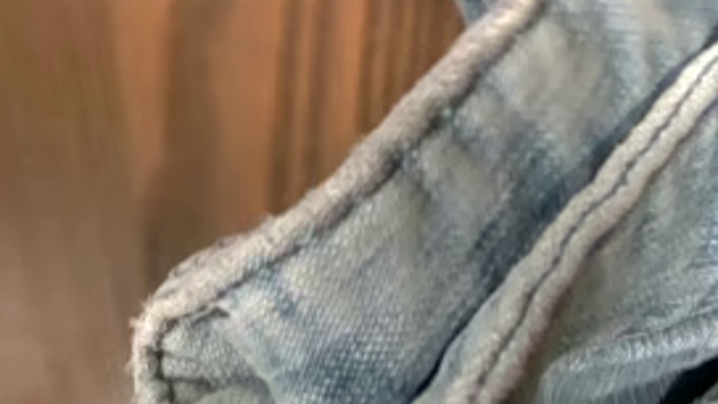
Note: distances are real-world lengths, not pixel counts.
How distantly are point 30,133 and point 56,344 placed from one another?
0.065m

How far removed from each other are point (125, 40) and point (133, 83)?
1.1 centimetres

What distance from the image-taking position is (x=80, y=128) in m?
0.223

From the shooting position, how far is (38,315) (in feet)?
0.813

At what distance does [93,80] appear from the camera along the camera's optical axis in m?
0.217

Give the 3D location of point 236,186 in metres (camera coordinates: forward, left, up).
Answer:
(0.225, 0.032, 0.004)

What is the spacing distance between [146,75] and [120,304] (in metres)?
0.069

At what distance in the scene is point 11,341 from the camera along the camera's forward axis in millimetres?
253

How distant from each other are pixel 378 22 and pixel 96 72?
7.3cm

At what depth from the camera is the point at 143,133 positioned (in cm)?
22.1

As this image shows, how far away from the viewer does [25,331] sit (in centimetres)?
25.0

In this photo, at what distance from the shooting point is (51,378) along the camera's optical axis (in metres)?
0.257

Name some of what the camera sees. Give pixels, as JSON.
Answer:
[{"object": "folded waistband", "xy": [574, 194]}]

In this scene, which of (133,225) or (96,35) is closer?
(96,35)

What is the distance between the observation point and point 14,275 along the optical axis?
9.57 inches

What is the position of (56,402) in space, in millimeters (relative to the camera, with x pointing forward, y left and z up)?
(260, 90, -60)
